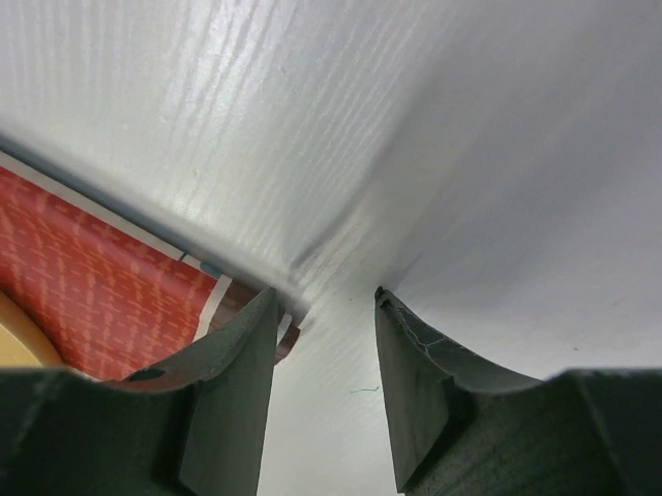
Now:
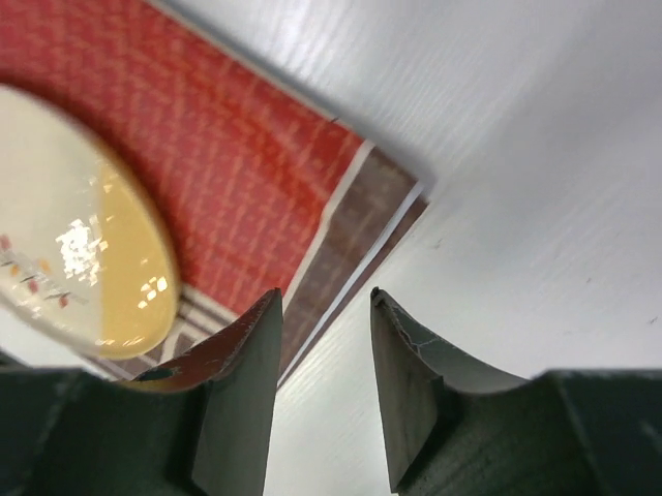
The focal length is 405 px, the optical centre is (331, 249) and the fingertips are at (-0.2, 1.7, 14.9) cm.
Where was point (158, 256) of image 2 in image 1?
[24, 351]
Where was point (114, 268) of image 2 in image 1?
out of view
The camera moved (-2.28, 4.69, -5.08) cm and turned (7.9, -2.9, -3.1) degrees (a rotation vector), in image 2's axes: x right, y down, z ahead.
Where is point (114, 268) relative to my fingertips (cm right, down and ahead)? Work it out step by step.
In image 1: out of view, so can't triangulate
Depth ≈ 26.6 cm
Right of the camera ≈ -14.4 cm
Down from the camera ≈ 1.2 cm
Offset = (right, down, depth) - fingertips = (-14.4, 1.2, 26.6) - (-0.2, 1.7, 14.9) = (-14.2, -0.5, 11.7) cm
Would the fingertips close on that exact spot? no
